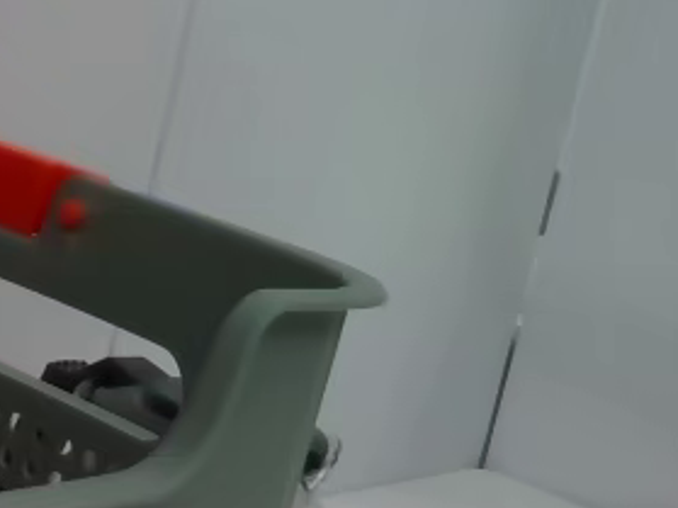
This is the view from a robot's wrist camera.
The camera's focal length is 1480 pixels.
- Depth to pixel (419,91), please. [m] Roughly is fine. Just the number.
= 0.82
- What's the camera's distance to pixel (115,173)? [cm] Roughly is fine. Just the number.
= 64
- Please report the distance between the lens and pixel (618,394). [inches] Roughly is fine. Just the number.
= 38
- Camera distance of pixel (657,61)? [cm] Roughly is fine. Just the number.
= 96
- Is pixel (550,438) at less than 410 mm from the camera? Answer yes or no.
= No.
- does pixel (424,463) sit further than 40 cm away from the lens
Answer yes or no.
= Yes.
